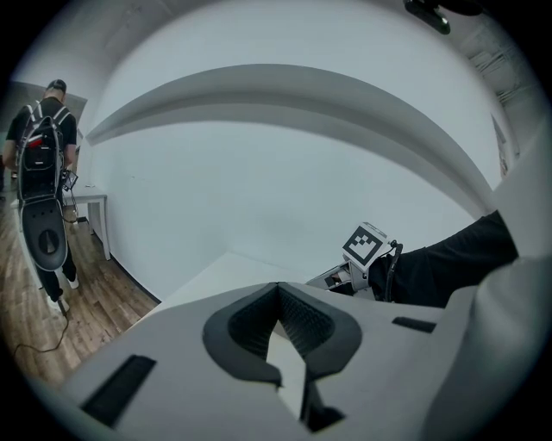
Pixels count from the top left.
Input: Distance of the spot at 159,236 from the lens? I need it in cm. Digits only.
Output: 62.9
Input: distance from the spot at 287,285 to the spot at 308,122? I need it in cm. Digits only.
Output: 54.9
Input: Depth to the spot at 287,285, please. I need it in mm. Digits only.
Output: 99
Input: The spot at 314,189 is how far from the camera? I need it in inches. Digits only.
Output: 18.1
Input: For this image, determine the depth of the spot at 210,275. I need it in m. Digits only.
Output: 0.367
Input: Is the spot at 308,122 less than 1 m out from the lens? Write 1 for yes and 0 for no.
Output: 1
